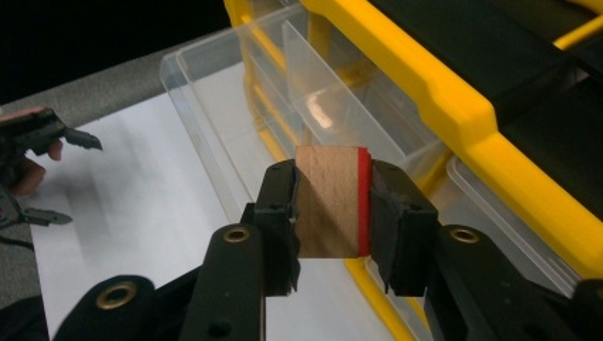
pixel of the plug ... Plug not visible
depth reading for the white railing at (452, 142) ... White railing not found
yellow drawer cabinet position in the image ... (434, 100)
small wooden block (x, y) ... (333, 201)
